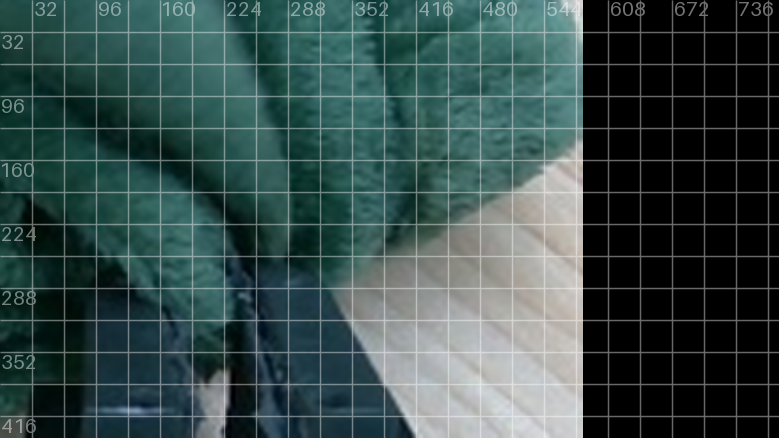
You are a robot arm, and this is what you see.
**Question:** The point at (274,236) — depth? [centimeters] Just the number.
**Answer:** 9.0

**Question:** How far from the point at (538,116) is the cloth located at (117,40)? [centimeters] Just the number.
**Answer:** 4.4

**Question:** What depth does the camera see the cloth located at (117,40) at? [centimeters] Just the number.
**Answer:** 7.9

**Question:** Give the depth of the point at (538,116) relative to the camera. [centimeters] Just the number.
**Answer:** 9.9

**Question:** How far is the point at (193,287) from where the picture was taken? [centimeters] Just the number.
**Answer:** 8.4

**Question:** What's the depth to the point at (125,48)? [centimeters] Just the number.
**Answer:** 7.9

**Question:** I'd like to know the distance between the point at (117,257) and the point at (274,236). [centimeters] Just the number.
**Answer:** 1.6

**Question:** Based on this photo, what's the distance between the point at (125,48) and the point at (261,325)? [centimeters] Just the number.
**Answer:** 2.8

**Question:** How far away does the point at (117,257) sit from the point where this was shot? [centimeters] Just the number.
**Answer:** 8.1

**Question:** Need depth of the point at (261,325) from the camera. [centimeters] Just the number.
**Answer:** 8.5

